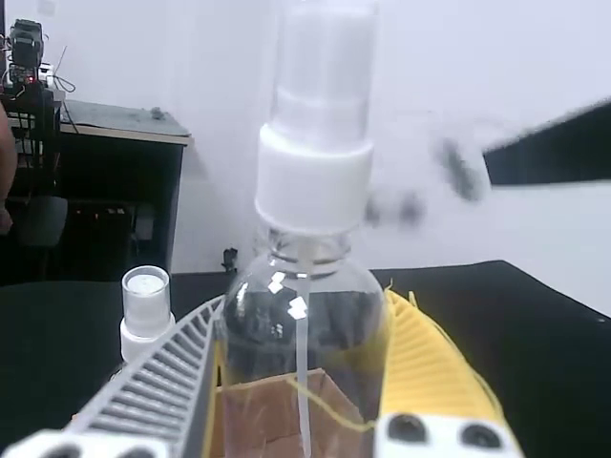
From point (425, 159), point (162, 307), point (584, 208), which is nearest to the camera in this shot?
point (162, 307)

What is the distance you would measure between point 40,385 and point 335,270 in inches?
11.88

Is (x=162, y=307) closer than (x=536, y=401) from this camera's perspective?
Yes

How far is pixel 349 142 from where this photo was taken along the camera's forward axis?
0.09 metres

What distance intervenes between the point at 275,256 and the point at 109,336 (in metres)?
0.33

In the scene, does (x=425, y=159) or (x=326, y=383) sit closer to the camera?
(x=326, y=383)

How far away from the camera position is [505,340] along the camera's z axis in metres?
0.50

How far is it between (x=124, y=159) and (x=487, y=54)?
1.15m

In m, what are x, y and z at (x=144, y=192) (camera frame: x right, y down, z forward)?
(-0.534, -0.111, 1.549)

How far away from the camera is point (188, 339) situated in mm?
103

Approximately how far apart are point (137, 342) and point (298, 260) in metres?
0.10

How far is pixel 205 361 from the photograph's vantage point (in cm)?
9.9

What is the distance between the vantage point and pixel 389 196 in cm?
102.6

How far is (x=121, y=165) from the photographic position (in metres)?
1.48

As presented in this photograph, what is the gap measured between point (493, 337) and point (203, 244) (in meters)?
1.46

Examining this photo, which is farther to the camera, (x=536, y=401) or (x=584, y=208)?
(x=584, y=208)

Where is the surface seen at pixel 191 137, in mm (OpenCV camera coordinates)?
(-398, -330, 1678)

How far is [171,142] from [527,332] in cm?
127.7

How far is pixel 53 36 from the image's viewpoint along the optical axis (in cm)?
145.5

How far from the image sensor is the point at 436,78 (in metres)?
0.91

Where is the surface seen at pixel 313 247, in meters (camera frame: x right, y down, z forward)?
(0.004, 0.005, 0.097)

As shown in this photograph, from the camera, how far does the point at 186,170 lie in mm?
1711

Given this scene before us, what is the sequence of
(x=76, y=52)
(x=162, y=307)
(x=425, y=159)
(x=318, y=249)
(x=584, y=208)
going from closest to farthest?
(x=318, y=249), (x=162, y=307), (x=584, y=208), (x=425, y=159), (x=76, y=52)
